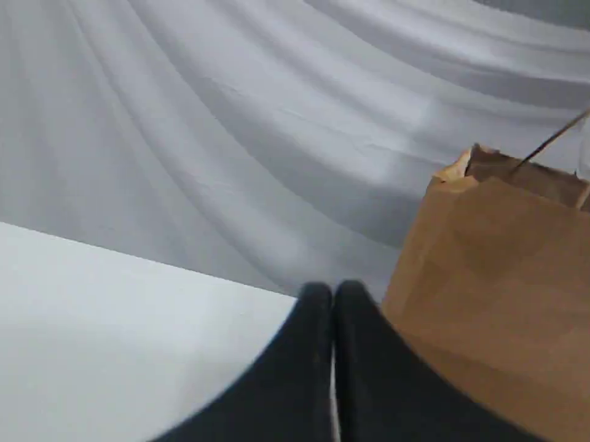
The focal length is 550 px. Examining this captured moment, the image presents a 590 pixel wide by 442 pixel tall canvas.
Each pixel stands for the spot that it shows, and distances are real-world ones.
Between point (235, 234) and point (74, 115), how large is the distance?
1.464 feet

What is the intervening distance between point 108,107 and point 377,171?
0.617 metres

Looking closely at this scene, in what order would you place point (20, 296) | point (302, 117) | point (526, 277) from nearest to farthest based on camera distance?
point (526, 277)
point (20, 296)
point (302, 117)

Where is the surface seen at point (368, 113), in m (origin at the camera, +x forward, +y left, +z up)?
(1.249, -0.168, 0.247)

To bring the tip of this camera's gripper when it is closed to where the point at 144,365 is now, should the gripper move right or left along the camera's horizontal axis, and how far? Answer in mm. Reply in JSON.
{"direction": "left", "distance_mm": 139}

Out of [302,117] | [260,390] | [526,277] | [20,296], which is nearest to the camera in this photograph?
[260,390]

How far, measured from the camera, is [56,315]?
1.743 ft

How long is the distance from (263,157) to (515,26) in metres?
0.636

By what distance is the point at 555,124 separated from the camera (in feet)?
4.133

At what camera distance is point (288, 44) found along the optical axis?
3.932 feet

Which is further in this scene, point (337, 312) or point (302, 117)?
point (302, 117)

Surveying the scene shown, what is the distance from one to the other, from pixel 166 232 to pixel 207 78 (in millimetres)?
380

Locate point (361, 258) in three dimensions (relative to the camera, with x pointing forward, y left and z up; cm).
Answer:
(133.0, -15.9, -8.9)

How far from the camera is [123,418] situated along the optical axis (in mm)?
436

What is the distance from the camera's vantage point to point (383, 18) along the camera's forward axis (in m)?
1.204

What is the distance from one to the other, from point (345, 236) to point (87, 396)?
914 mm

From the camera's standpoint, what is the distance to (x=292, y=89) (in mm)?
1218

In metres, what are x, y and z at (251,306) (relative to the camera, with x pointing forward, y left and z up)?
(0.652, 0.050, -0.098)

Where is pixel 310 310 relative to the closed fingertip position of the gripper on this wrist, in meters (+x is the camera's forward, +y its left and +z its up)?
(-0.020, 0.006, 0.006)

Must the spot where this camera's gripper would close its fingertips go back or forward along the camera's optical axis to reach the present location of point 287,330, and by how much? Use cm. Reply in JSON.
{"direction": "back", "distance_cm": 2.7}

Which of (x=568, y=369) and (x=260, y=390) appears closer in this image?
(x=260, y=390)

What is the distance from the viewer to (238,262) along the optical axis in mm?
1345

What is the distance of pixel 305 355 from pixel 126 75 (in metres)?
1.228

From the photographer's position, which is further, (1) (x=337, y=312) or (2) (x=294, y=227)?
(2) (x=294, y=227)

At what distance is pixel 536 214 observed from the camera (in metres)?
0.331

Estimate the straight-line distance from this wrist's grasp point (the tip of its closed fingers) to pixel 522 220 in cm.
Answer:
25.0

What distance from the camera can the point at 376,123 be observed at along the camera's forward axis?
1.253 meters
